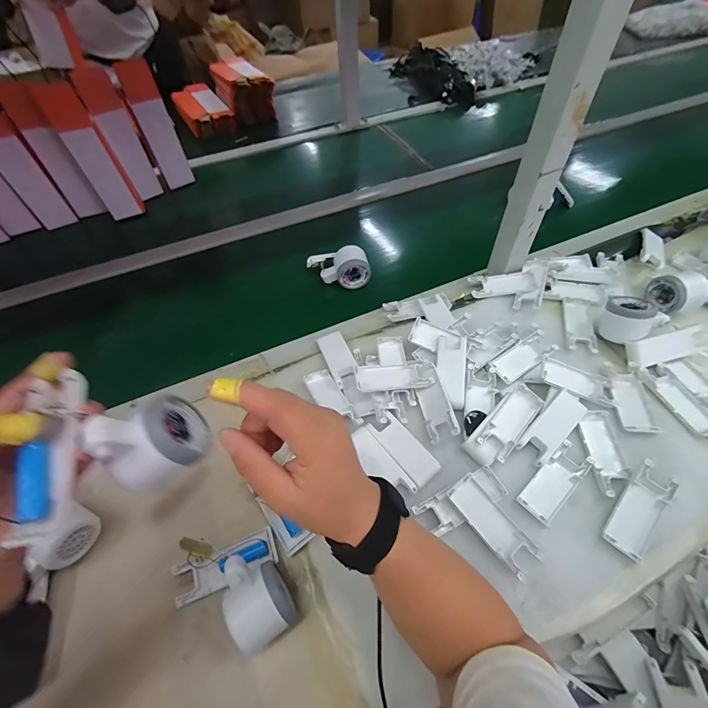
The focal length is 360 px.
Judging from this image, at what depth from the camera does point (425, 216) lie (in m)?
0.862

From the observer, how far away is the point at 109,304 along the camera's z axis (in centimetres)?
68.3

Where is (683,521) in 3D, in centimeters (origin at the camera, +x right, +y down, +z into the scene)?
(34.3, 17.5, 37.1)

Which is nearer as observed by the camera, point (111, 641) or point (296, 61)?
point (111, 641)

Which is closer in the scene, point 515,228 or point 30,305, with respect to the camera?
point 515,228

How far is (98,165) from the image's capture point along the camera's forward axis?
0.669 meters

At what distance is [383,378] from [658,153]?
4.018 ft

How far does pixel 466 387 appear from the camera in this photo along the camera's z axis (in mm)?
474

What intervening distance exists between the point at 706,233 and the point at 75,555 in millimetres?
1048

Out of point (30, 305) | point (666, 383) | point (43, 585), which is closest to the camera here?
point (43, 585)

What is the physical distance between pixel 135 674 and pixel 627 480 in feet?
1.762

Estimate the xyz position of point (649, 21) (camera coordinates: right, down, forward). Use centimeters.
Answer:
(100.2, -113.0, 121.0)

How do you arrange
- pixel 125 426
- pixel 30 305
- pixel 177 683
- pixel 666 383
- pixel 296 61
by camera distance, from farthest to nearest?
pixel 296 61
pixel 30 305
pixel 666 383
pixel 177 683
pixel 125 426

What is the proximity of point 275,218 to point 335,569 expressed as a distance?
0.640 metres

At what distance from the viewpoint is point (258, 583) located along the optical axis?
1.087ft

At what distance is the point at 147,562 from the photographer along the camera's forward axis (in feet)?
1.272

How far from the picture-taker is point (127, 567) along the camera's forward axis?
15.18 inches

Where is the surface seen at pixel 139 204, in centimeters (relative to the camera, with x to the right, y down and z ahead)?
(-47.3, -32.9, 78.5)

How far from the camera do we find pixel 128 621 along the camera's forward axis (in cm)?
35.4

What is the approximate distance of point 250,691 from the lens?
33.2 centimetres

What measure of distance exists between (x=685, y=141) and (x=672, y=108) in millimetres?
341

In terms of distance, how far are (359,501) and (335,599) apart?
206 mm

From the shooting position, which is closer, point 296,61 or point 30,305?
point 30,305
